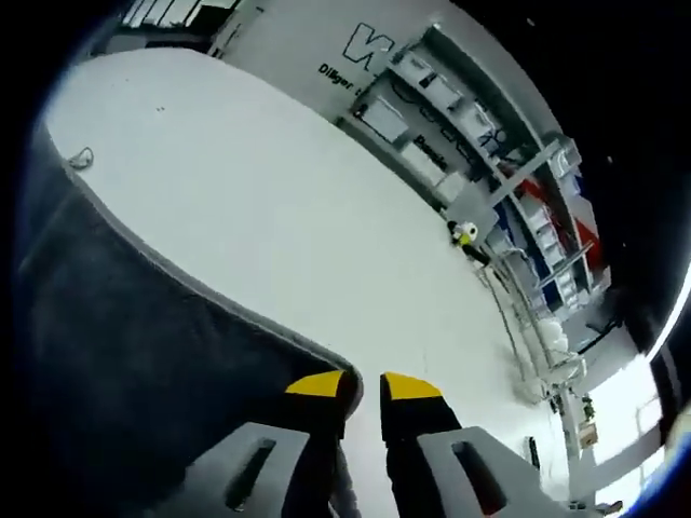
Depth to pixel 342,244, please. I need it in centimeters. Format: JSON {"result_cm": 27.4}
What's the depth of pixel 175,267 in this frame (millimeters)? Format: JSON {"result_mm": 120}
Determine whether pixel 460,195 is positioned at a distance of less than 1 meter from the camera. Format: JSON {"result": false}
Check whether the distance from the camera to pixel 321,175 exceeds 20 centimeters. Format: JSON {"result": true}
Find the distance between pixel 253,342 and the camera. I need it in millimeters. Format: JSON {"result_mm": 132}
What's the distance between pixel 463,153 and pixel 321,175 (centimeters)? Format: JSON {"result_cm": 240.5}
